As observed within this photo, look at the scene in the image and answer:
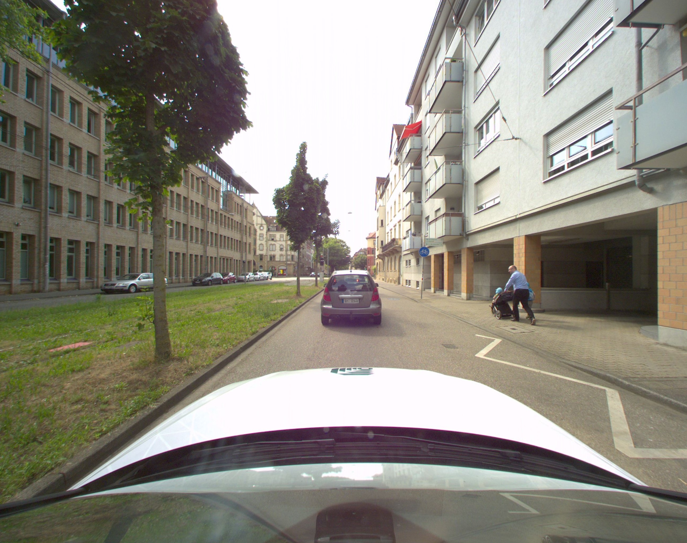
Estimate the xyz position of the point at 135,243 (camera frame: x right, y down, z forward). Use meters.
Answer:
(-19.75, -2.45, 23.86)

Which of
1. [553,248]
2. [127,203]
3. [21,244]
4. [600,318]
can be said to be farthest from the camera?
[21,244]

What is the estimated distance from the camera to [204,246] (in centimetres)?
3524

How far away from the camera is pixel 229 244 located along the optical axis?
42786 mm

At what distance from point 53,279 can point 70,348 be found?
19.9 meters

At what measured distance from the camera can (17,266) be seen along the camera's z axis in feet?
50.2

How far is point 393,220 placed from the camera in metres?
35.2

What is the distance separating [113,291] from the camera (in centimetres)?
1719

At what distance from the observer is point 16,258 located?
50.1 ft

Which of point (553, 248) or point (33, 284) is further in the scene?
point (33, 284)

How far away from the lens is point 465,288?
13873 millimetres

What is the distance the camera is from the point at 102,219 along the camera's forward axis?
2048 cm

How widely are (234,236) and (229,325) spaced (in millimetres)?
42508

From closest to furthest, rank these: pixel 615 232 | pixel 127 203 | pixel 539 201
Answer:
pixel 127 203 < pixel 539 201 < pixel 615 232

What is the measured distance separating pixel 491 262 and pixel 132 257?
1158 inches

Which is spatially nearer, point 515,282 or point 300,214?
point 515,282

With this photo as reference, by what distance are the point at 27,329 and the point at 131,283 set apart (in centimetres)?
1428

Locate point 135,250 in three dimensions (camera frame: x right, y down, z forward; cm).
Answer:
(-1978, -178, 2387)

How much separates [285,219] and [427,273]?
12983mm

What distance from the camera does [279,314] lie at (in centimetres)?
860

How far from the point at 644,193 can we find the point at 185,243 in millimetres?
36867

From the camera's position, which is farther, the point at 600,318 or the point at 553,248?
the point at 553,248

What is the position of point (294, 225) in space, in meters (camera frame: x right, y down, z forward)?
(-2.93, -2.38, 13.92)
